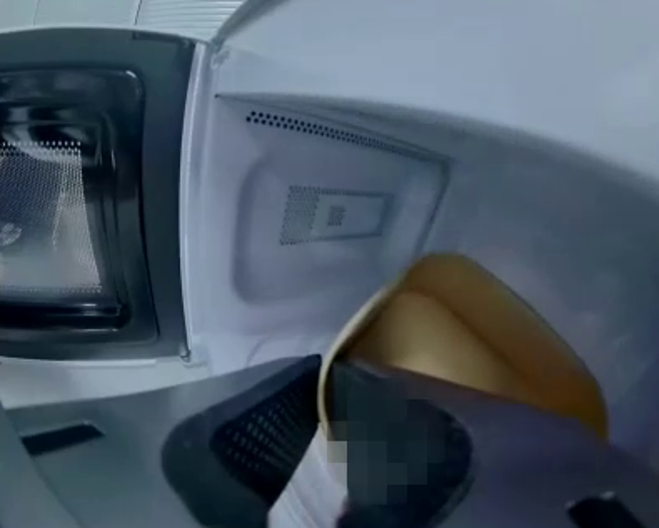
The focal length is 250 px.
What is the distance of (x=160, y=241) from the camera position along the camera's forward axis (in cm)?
14.4

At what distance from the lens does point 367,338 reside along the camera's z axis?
0.452 feet

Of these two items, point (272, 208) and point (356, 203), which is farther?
point (356, 203)

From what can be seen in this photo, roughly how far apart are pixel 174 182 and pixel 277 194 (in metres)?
0.08

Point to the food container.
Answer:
(479, 340)

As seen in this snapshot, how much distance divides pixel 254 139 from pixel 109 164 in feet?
0.28

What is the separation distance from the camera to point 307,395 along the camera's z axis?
103 millimetres

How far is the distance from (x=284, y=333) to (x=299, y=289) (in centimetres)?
4.5

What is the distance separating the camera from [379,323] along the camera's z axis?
0.14m

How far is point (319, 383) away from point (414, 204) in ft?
0.78

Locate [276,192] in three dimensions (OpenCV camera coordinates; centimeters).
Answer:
(-4.1, -5.4, 18.5)

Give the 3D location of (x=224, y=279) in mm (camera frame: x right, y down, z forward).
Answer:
(-75, 12, 174)

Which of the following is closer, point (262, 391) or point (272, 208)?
point (262, 391)

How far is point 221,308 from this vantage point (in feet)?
0.61

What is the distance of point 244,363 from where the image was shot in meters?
0.19

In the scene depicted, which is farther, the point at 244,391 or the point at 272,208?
the point at 272,208

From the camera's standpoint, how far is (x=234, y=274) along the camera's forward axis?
18.0cm

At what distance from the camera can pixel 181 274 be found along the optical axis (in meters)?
0.16
